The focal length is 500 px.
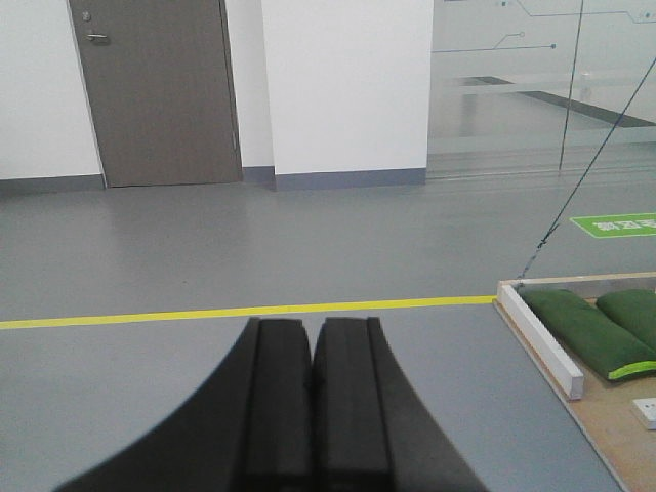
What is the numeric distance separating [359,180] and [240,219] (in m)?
0.843

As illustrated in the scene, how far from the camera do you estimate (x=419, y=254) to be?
7.365 feet

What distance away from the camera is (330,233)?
8.264 ft

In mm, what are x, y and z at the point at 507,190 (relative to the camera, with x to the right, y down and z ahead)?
(1129, -197, 2985)

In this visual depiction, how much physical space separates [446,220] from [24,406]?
1.959 metres

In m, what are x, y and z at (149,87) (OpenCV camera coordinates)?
(-1.029, -0.844, 3.162)

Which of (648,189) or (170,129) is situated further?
(170,129)

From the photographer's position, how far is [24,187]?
3.367 metres

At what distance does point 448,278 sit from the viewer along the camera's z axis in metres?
2.028

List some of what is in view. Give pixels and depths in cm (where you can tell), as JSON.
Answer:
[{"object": "glass wall", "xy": [543, 83]}, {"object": "grey room door", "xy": [159, 92], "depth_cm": 317.6}]

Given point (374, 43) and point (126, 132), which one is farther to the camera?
point (126, 132)

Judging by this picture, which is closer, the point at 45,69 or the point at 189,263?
the point at 189,263

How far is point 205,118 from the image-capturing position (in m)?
3.245

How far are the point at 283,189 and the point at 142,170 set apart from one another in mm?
964

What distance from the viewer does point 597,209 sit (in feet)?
8.680

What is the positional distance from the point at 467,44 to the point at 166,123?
1.911 metres

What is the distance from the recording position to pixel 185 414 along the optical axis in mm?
89

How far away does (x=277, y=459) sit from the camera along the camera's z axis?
0.265 feet
